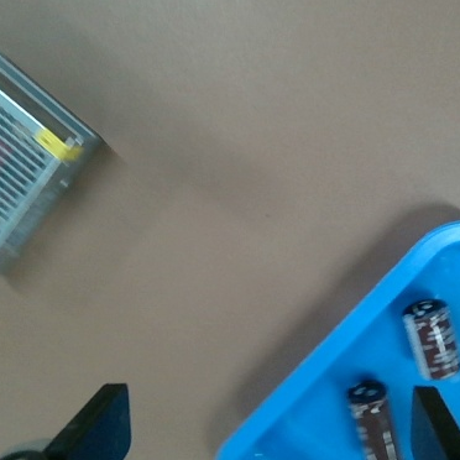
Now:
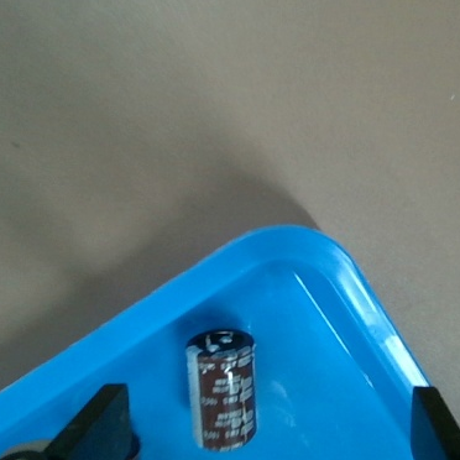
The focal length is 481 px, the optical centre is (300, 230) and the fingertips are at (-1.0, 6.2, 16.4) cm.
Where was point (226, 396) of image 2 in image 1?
[437, 342]
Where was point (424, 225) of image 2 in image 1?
out of view
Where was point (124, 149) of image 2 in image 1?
[330, 201]
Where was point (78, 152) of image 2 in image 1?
[304, 211]
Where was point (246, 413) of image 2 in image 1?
[453, 351]
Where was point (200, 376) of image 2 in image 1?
[417, 332]
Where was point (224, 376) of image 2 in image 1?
[432, 329]
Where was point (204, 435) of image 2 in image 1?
[429, 370]
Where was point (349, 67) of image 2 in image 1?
out of view
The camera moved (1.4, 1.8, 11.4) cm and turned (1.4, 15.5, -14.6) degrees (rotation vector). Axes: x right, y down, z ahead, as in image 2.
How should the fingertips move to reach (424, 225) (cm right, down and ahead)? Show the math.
In image 1: out of view, so can't triangulate
Estimated depth ~ 23.6 cm
Right of the camera = (x - centre x) * depth / focal length = (424 - 300) * 23.6 / 481 = 6.1 cm
Down from the camera = (y - centre y) * depth / focal length = (225 - 230) * 23.6 / 481 = -0.2 cm
From the fingertips = (right, down, depth) - fingertips = (6.1, -0.2, 23.6) - (-1.0, 6.2, 16.4) = (7.1, -6.4, 7.2) cm
Would the fingertips close on that exact spot? no
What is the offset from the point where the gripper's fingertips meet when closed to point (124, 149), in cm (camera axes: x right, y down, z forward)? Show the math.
In image 1: (330, 201)
Lens distortion: small
Without the rotation = (330, 201) rotated by (-1.4, -15.5, 14.6) degrees = (205, 204)
Disparity in x = 205 - 124 = 81 px
Pixels from centre = 205 - 300 = -95 px
Depth = (focal length * move right - pixels from centre * move ahead) / disparity = (481 * 1.4 - (-95) * 11.4) / 81 = (673.4 - (-1083)) / 81 = 1756.4 / 81 = 21.7 cm
Right of the camera = (x - centre x) * depth / focal length = (124 - 300) * 21.7 / 481 = -7.9 cm
Down from the camera = (y - centre y) * depth / focal length = (149 - 230) * 21.7 / 481 = -3.7 cm
From the fingertips = (right, down, depth) - fingertips = (-7.9, -3.7, 21.7) - (-1.0, 6.2, 16.4) = (-6.9, -9.9, 5.3) cm
Would the fingertips close on that exact spot? no
